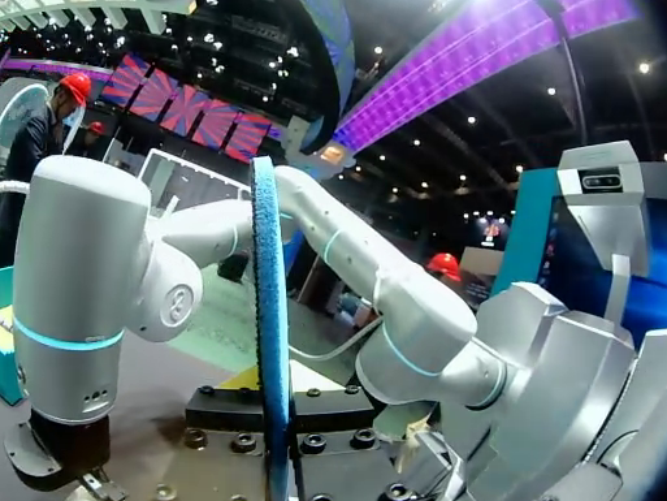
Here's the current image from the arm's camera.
**Let me check the distance from the surface at column 163, row 43 to the surface at column 388, row 232. (in feet) No need to be exact.**
About 26 feet apart.

**How far is the surface at column 163, row 43 from where the picture was taken (feet)? No need to be exact.**
About 15 feet from the camera.

**Which is farther out, the surface at column 388, row 232 or the surface at column 271, row 37?**
My answer is the surface at column 388, row 232.

**Report the depth value at the surface at column 161, row 50. (in feet) No need to be exact.**
Looks like 16 feet.

